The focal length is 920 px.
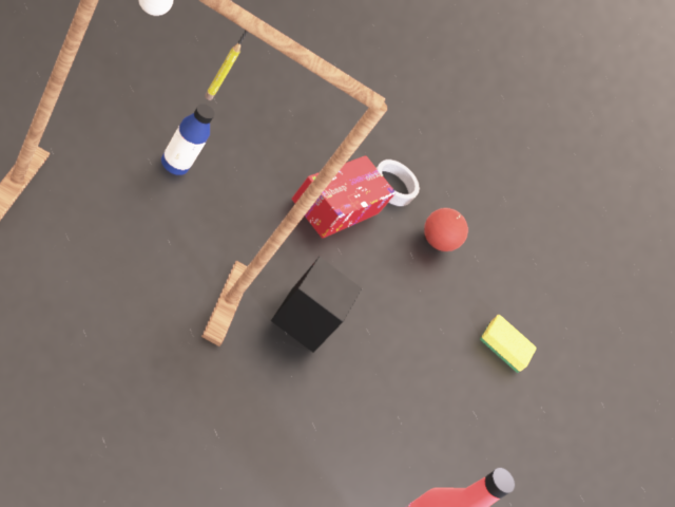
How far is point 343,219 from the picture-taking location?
1573 millimetres

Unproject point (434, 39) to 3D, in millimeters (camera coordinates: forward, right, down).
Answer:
(2185, 229, -508)

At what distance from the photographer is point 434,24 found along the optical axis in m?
2.23

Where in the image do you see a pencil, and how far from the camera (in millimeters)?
(223, 72), 1110 millimeters

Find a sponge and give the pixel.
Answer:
(507, 343)

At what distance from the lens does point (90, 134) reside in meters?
1.46

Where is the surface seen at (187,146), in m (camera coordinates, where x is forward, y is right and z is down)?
(1.453, -0.239, -0.170)

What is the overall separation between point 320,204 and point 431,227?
0.24 metres

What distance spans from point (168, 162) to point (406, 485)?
634mm

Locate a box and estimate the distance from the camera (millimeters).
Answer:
[316, 304], 1365 millimeters

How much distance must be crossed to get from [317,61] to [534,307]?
34.55 inches

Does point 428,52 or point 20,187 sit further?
point 428,52

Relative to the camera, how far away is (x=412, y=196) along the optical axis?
1747 mm

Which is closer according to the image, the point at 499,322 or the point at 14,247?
the point at 14,247

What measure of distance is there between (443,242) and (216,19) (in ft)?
2.06

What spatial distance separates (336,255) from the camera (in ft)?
5.20

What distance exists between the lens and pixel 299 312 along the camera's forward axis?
1.39 meters

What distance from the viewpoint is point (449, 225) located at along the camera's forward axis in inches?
66.10

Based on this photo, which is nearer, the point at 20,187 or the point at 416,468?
the point at 20,187

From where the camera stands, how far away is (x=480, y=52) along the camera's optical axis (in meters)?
2.26
